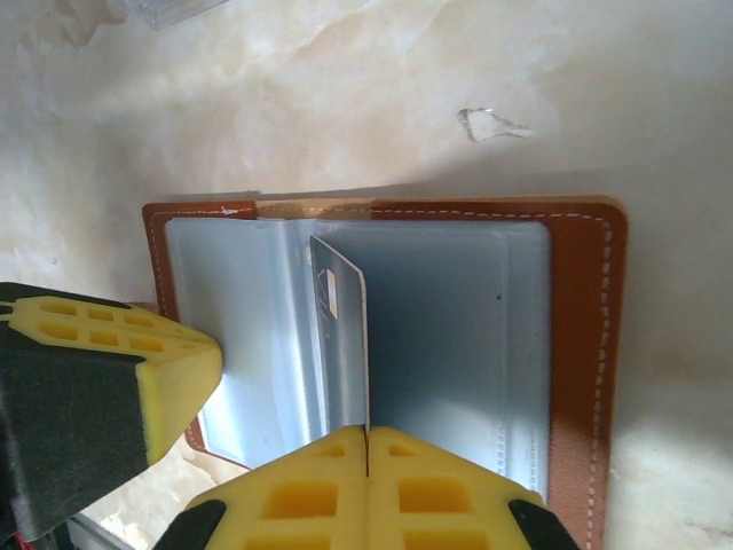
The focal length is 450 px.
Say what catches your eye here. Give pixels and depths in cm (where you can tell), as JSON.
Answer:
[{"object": "dark credit card", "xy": [345, 332], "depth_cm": 12.6}, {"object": "small clear scrap", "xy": [491, 125]}]

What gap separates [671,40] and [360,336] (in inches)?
3.54

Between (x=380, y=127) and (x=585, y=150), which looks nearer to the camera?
(x=585, y=150)

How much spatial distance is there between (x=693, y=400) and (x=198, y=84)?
159 millimetres

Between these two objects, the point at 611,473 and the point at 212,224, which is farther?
the point at 212,224

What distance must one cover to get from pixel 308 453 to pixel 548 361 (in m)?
0.057

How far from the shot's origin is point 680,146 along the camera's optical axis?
3.24 inches

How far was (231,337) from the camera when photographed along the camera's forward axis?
160mm

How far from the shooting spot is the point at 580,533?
10.9 cm

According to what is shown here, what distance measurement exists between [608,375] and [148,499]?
0.244m

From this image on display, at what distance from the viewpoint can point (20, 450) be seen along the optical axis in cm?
11.4

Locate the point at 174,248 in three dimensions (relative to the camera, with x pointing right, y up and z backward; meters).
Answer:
(-0.071, 0.012, -0.166)

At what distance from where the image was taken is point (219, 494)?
2.56 inches

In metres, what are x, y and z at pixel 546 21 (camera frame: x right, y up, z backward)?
(0.036, 0.052, -0.089)

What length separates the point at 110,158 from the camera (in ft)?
0.596

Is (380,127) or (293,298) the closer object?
(380,127)

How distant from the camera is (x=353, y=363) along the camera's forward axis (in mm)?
125

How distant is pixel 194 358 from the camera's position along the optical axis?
0.480 feet
